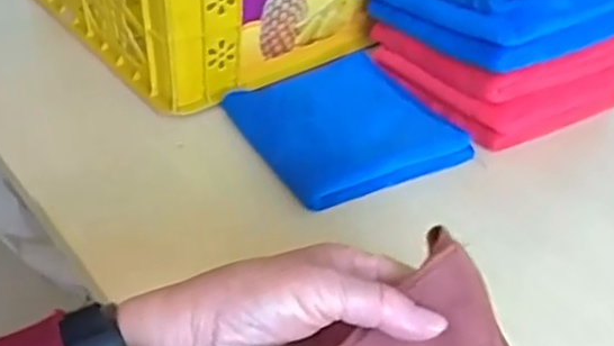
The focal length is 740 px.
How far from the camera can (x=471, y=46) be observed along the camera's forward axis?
65.9 cm

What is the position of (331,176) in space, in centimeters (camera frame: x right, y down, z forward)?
(2.0, 0.3, 61.7)

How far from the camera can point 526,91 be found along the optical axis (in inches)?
26.36

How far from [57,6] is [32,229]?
2.408ft

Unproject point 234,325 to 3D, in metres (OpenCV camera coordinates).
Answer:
(-0.032, 0.067, 0.326)

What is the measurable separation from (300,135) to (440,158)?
12.2cm

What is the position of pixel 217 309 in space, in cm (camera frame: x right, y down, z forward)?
(-4.0, 6.0, 32.8)

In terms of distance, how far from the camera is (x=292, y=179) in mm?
614

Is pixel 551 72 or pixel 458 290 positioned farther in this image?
pixel 551 72

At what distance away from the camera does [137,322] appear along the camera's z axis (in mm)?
327

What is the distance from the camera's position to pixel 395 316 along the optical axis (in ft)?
1.08

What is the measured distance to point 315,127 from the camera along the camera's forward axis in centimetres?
66.1

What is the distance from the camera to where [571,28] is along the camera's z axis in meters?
0.68

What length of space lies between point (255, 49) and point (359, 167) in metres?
0.18

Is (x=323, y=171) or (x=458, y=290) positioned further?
(x=323, y=171)

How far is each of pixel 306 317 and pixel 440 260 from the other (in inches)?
3.15

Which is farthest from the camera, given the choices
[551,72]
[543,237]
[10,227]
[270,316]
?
[10,227]

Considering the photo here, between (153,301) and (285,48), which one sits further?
(285,48)

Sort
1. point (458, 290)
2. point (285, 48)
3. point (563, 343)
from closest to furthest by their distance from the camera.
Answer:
1. point (458, 290)
2. point (563, 343)
3. point (285, 48)

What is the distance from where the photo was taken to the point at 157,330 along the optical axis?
1.071 ft

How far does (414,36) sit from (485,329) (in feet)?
1.35

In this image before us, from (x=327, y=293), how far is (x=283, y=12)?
456 mm

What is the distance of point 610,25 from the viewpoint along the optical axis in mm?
710
